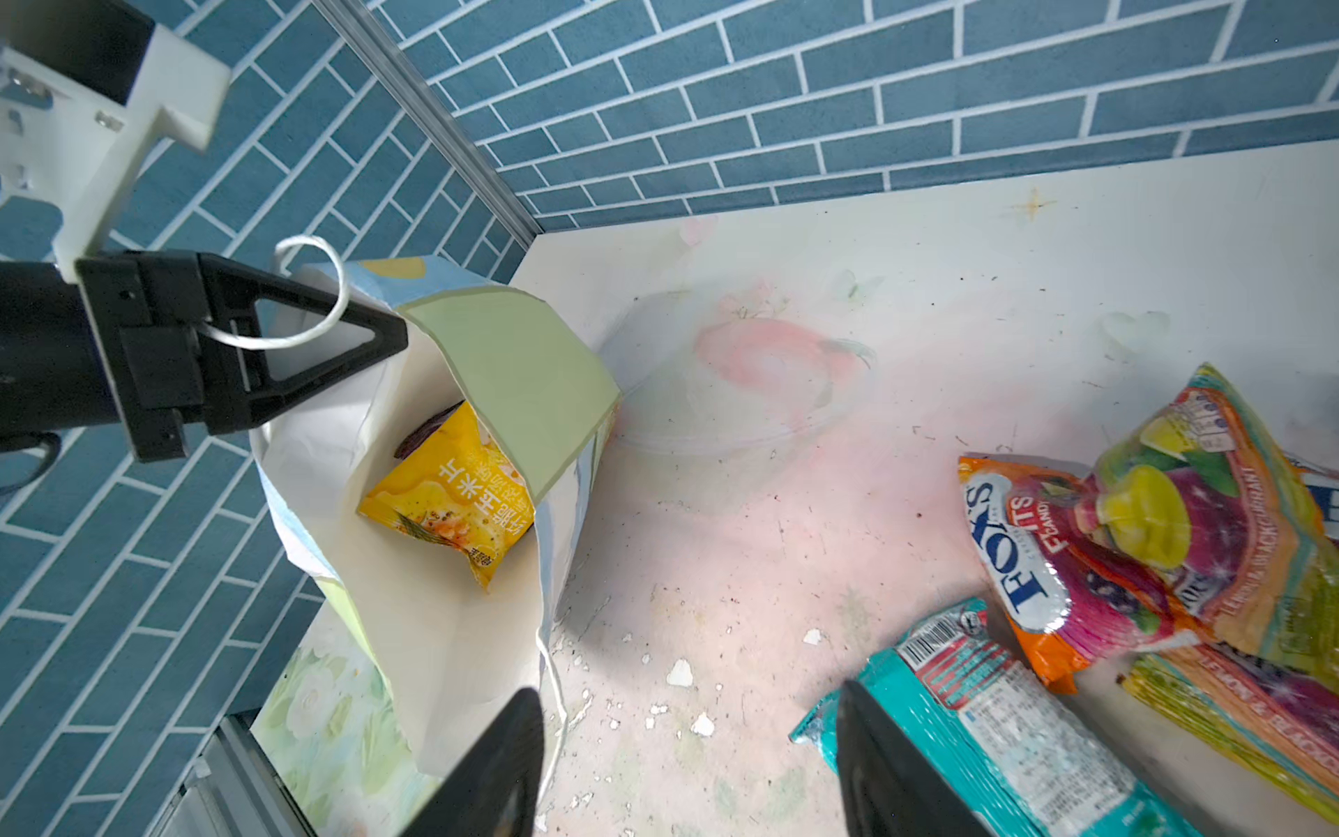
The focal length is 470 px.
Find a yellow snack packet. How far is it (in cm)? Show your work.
Pixel: (453, 495)
Opposite edges: (409, 454), (523, 533)
Span in the image = sqrt((523 - 409)^2 + (533 - 454)^2) = 139 px
Actual span: about 10.9 cm
Distance from the camera = focal length * actual span / span in the image = 470 * 10.9 / 139 = 36.9 cm
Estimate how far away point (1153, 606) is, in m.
0.226
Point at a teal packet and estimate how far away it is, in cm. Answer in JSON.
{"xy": [1039, 780], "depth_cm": 21.7}
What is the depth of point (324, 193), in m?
0.569
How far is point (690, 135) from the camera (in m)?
0.532
